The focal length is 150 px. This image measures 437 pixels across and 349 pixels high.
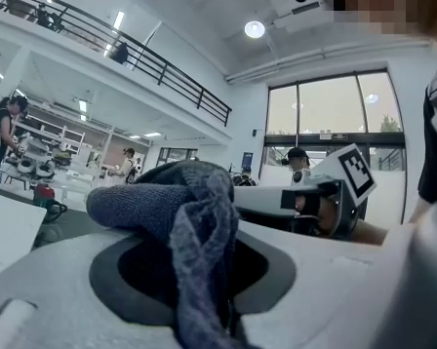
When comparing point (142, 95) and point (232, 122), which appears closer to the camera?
point (142, 95)

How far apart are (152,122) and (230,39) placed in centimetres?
373.2

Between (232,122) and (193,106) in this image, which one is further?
(232,122)

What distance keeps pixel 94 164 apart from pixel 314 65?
5855mm

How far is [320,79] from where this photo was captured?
3290 mm

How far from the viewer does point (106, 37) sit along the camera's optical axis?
1695 mm

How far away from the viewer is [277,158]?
3.93 metres

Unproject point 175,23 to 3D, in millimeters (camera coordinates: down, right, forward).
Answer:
(-4037, -1002, 2574)

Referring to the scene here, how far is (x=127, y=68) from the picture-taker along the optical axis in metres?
1.96

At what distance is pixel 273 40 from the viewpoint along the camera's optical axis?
10.316 ft

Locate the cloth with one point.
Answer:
[194, 233]

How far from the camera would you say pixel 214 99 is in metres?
4.15

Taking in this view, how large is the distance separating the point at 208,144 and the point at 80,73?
13.812ft

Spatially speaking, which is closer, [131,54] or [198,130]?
[131,54]

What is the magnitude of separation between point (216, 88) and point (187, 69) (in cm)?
116.9

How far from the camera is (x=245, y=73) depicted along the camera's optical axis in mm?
4101

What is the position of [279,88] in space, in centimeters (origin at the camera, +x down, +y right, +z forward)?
(-260.5, 201.4, 403.9)

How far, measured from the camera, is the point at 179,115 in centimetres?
314.1
